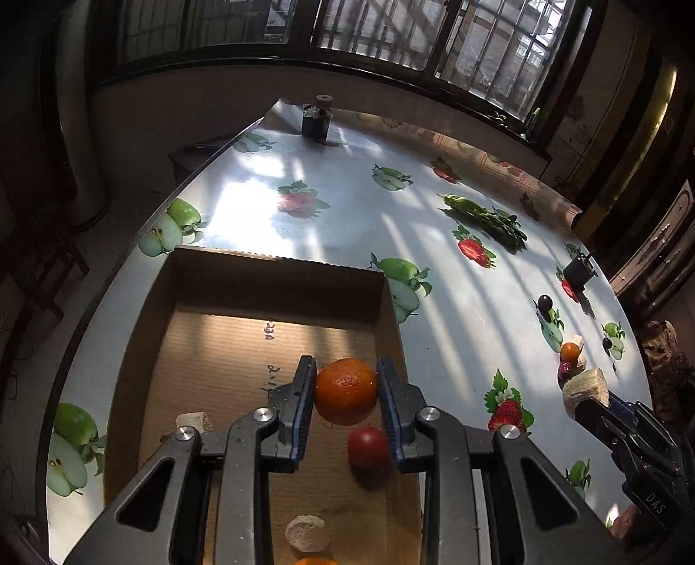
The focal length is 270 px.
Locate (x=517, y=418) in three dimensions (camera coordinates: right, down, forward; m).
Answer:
(0.180, 0.132, 0.215)

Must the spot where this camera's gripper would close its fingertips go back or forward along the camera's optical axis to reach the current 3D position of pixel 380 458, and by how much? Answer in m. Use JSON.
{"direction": "forward", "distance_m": 0.025}

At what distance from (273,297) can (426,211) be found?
281mm

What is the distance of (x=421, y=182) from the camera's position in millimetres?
455

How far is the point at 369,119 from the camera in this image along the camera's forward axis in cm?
51.1

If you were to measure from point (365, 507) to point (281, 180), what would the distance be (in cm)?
39.9

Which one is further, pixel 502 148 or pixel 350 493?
pixel 502 148

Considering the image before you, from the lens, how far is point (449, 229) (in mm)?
379

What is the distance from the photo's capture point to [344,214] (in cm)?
33.7

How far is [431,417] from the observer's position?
7.8cm

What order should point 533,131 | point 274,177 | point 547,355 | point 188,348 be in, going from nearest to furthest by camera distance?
point 188,348 → point 547,355 → point 274,177 → point 533,131

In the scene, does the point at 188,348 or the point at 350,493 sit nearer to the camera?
the point at 350,493

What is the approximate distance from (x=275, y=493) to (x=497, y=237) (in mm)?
475

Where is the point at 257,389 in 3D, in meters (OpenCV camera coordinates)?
(-0.067, 0.072, 0.184)

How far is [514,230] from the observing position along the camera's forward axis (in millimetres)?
410

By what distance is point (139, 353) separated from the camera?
153 mm

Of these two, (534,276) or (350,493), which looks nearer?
(350,493)

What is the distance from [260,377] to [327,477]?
9.0 centimetres

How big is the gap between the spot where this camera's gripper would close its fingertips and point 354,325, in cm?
11.0

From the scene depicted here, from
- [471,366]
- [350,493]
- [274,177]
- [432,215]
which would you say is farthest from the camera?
[432,215]

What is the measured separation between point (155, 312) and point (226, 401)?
0.09 meters

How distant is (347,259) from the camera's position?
289 millimetres

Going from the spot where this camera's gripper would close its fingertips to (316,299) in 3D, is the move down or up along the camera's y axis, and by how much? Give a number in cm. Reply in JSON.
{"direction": "up", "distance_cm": 2.9}

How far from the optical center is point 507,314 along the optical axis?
29.9 cm

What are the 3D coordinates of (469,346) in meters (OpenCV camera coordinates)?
(0.129, 0.056, 0.256)

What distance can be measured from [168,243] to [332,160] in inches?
12.40

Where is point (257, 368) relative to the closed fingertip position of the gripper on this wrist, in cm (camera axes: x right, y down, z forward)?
(-6.9, 2.4, 6.3)
